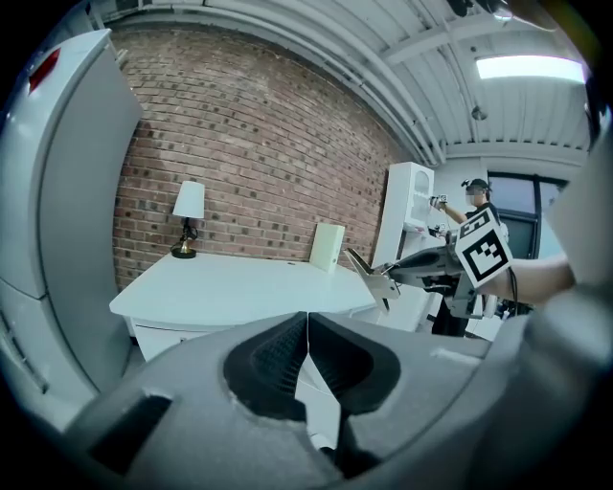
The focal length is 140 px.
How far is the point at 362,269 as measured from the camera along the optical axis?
26.7 cm

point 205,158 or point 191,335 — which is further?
point 205,158

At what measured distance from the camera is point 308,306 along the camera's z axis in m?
0.498

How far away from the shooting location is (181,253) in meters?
0.594

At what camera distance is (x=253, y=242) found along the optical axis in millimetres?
905

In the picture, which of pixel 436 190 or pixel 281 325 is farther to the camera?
pixel 436 190

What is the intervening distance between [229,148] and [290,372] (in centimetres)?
101.9

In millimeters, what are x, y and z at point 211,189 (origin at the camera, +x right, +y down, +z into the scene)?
(-551, -314, 715)

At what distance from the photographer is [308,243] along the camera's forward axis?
44.24 inches

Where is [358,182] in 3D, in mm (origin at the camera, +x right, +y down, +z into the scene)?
(497, -588, 1284)

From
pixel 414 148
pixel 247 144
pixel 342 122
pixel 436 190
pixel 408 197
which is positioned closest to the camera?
pixel 247 144

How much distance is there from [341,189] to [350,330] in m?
1.259

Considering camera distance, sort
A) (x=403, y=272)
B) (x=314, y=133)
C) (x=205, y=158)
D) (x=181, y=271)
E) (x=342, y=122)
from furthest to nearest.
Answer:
(x=342, y=122) > (x=314, y=133) > (x=205, y=158) > (x=181, y=271) > (x=403, y=272)

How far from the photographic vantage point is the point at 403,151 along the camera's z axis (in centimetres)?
167.9

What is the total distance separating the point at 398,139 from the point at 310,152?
5.318 ft

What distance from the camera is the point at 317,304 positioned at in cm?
52.2

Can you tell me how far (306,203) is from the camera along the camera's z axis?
3.431 ft

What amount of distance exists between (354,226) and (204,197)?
1.240 meters

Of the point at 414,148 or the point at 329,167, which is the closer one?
the point at 329,167

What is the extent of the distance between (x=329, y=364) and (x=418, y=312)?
5.240 ft

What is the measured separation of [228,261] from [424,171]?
1.942 metres

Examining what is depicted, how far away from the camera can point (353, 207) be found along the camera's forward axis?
51.36 inches

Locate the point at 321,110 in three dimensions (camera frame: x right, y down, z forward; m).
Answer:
(0.120, -1.111, 0.950)
